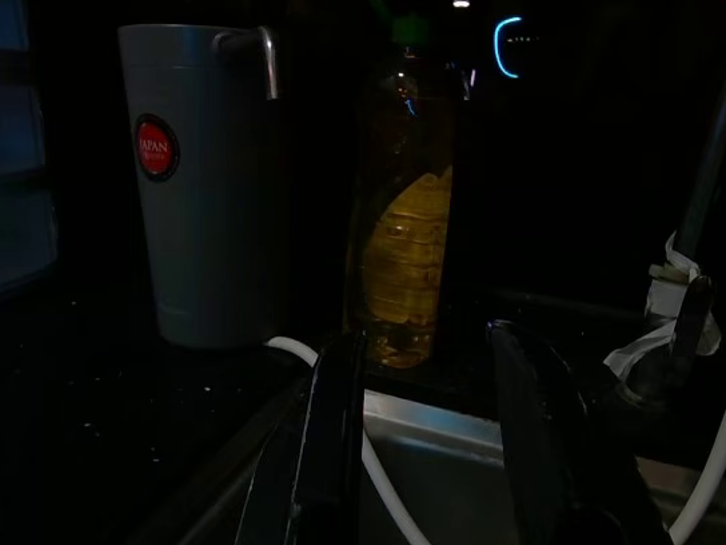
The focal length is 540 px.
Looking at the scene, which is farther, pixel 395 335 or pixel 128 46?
pixel 395 335

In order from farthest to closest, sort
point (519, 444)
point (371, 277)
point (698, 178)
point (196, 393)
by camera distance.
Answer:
1. point (371, 277)
2. point (196, 393)
3. point (698, 178)
4. point (519, 444)

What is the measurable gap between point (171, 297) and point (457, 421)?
9.40 inches

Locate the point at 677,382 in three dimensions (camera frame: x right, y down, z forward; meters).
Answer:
(0.198, 0.069, 0.330)

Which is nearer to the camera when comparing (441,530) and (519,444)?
(519,444)

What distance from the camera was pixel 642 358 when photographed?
359mm

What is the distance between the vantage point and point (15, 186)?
493mm

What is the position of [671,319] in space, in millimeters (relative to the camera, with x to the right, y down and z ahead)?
(209, 32, 355)

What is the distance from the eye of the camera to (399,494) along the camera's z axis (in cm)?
40.1

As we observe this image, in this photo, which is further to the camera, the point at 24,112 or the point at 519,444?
the point at 24,112

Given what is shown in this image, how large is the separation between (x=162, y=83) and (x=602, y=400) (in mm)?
391

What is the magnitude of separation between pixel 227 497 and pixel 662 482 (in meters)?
0.284

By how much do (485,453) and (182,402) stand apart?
0.215 m

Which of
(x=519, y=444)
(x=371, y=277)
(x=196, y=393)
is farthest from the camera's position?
(x=371, y=277)

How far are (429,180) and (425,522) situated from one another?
0.835 ft

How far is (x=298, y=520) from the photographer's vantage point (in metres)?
0.063

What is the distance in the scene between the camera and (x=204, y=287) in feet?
1.359

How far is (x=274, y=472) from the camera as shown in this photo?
7.0cm

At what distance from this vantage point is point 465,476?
0.389 metres

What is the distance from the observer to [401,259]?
16.71 inches

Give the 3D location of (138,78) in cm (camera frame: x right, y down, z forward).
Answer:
(-15.8, -13.7, 37.9)

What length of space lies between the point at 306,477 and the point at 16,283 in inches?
21.21

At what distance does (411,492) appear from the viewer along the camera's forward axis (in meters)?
0.401
